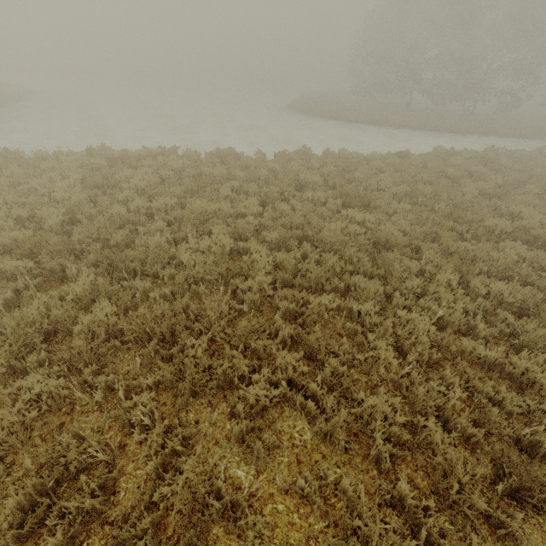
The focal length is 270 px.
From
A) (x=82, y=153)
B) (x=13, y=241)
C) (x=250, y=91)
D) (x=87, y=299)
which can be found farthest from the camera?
(x=250, y=91)

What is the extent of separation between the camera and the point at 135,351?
4.23 m

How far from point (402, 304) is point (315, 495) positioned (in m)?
3.55

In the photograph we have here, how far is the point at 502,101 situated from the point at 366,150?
2500 centimetres

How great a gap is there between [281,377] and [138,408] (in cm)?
175

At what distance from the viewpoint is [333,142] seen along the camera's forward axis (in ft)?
63.3

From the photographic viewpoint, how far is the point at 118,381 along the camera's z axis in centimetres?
377

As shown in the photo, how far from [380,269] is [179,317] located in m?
4.38

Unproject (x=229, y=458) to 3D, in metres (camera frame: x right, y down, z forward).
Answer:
(-0.51, 2.15, 3.17)

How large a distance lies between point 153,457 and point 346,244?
541 centimetres

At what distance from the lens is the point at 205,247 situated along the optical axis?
5977mm

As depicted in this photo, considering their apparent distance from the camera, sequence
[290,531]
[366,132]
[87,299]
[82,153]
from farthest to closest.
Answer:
[366,132] > [82,153] > [87,299] > [290,531]

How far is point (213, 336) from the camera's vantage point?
14.1 ft

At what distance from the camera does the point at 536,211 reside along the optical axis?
8.12m

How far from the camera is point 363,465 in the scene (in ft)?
10.5

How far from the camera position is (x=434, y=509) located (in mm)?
2771

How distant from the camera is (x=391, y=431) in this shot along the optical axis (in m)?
3.22

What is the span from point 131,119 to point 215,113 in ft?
27.6

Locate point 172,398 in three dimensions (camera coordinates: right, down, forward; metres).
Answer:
(-1.35, 1.70, 3.68)

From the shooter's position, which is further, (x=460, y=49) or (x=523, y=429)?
(x=460, y=49)

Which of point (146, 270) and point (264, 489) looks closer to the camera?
point (264, 489)
